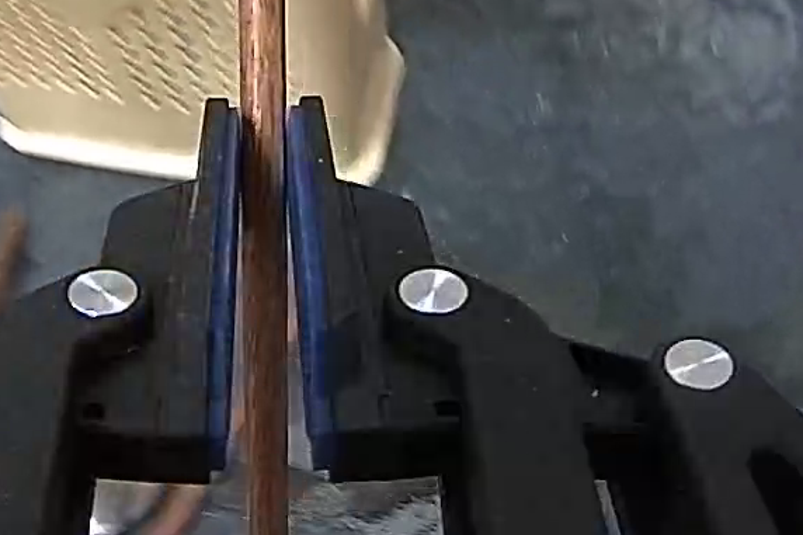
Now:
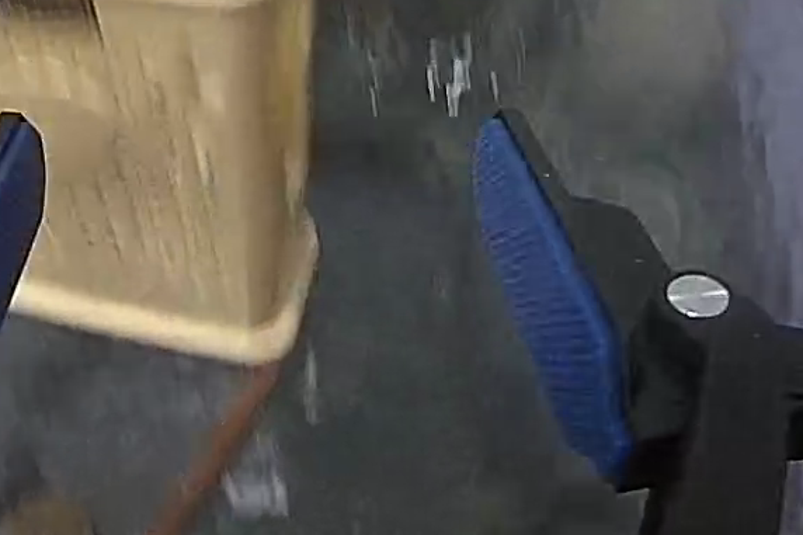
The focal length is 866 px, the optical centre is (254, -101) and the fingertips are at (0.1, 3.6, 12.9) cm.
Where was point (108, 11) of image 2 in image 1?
out of view
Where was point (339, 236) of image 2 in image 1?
[425, 56]
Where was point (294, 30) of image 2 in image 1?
out of view
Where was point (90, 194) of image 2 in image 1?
[132, 21]
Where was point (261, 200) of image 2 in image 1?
out of view
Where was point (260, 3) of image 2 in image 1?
out of view
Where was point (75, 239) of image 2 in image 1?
[124, 81]
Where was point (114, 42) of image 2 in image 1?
out of view
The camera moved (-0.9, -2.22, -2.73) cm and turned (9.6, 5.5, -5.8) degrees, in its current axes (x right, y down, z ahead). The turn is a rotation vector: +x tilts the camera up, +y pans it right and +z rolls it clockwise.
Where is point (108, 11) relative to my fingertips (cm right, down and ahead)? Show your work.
Match in image 1: out of view, so can't triangulate
Depth ≈ 19.2 cm
Right of the camera = (x − centre x) × depth / focal length = (108 − 254) × 19.2 / 866 = -3.2 cm
Down from the camera = (y − centre y) × depth / focal length = (11 − (-101)) × 19.2 / 866 = 2.5 cm
From the fingertips = (right, down, depth) − fingertips = (-3.2, 2.5, 19.2) − (0.1, 3.6, 12.9) = (-3.3, -1.1, 6.3) cm
Between the fingers? no
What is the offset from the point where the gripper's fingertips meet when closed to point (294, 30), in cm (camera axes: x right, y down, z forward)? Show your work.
Match in image 1: out of view, so can't triangulate
Depth ≈ 21.7 cm
Right of the camera = (x − centre x) × depth / focal length = (294 − 254) × 21.7 / 866 = 1.0 cm
Down from the camera = (y − centre y) × depth / focal length = (30 − (-101)) × 21.7 / 866 = 3.3 cm
From the fingertips = (right, down, depth) − fingertips = (1.0, 3.3, 21.7) − (0.1, 3.6, 12.9) = (0.9, -0.3, 8.8) cm
Between the fingers? no
